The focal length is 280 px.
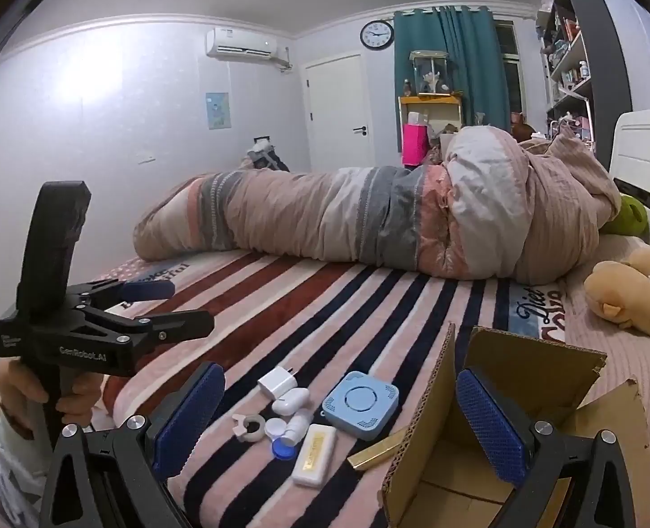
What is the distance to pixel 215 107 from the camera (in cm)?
233.8

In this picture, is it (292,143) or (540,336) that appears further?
(292,143)

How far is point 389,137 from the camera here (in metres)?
2.902

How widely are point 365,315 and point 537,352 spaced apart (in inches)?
15.10

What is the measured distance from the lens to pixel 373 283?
0.651 m

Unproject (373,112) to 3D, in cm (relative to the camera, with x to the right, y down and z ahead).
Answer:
(54.5, -179.4, 287.2)

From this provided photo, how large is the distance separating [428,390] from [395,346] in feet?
1.000

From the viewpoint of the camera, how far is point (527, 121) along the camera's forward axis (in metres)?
1.942

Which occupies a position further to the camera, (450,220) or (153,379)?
(450,220)

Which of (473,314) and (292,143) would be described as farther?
(292,143)

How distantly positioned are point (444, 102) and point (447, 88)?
0.170m

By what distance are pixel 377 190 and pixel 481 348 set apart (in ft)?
1.708

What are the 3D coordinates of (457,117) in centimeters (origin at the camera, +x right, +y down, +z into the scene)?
(129.9, -150.9, 227.1)

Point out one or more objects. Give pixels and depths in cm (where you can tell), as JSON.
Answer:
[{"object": "blue square box", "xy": [362, 405], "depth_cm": 31.2}, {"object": "open cardboard box", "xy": [473, 488], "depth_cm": 18.9}, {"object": "tan plush toy", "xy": [643, 295]}, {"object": "white charger", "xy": [277, 380], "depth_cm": 37.0}, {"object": "gold bar", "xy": [377, 454], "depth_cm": 25.1}, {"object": "tape ring", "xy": [251, 427]}]

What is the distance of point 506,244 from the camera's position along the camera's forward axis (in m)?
0.486

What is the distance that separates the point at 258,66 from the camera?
259.2 cm

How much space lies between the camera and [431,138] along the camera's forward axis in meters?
2.417

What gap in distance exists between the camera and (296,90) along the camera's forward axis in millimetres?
3166
